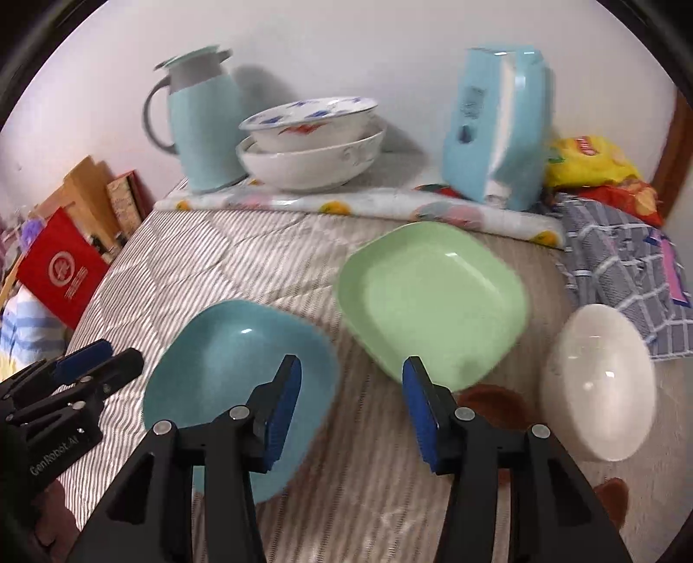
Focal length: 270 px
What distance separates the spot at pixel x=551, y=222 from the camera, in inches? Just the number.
9.4
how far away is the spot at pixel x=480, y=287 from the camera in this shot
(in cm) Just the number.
22.1
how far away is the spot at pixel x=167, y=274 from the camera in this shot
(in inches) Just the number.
10.7
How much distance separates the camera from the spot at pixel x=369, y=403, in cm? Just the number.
18.1
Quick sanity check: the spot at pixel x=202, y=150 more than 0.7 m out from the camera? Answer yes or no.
no
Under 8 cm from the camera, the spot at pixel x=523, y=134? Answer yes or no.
no
